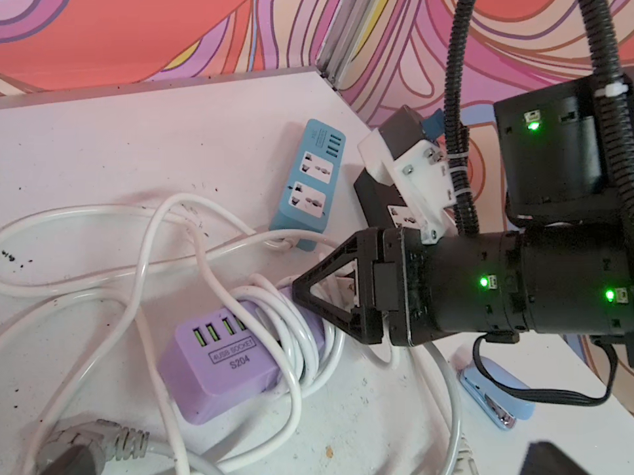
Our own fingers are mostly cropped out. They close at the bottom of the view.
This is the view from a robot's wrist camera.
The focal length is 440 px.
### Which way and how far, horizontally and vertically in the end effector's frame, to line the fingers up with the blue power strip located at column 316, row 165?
0.4 in to the right, 3.0 in down

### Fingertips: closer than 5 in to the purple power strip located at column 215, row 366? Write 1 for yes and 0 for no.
0

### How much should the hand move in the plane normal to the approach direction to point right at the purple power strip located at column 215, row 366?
2.2 in to the left, 4.1 in down

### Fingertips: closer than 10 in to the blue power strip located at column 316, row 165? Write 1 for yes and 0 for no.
0

